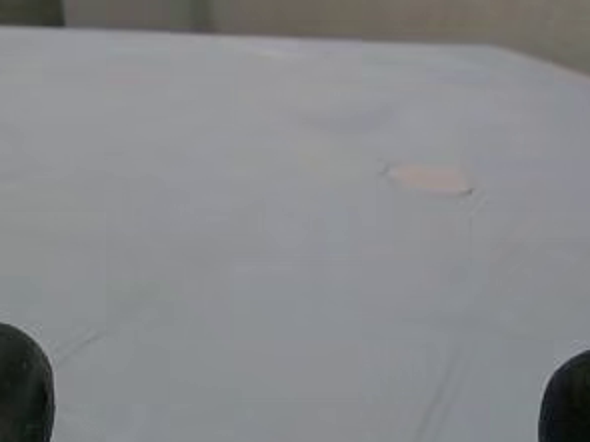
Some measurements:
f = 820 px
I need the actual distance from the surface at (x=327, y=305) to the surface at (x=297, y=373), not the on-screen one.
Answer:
0.050 m
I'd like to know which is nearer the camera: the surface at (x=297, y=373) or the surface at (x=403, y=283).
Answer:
the surface at (x=297, y=373)
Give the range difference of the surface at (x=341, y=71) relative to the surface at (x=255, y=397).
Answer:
0.489 m
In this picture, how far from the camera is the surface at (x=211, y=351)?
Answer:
0.254 m
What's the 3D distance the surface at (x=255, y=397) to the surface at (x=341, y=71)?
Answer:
0.523 m
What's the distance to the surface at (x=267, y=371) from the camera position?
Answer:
0.249 m
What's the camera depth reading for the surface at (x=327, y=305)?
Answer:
0.296 m
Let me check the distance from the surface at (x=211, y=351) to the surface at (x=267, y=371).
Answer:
0.019 m
